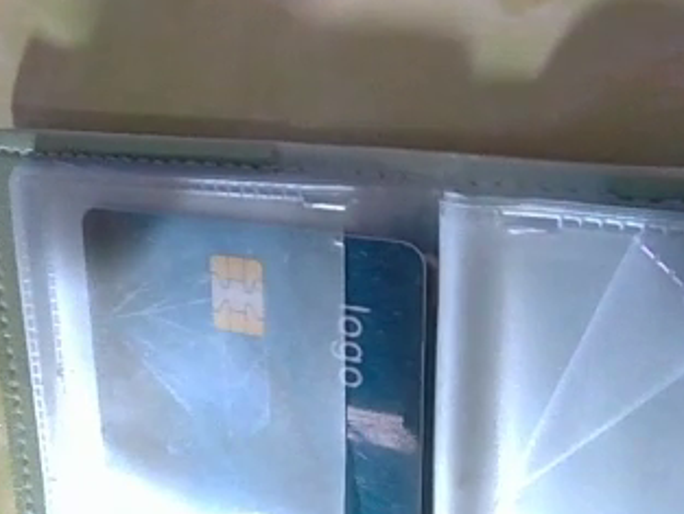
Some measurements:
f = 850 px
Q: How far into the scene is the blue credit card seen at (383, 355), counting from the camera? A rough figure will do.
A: 11 centimetres
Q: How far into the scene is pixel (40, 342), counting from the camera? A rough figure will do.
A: 14 centimetres
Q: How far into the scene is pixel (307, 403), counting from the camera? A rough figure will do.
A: 12 centimetres
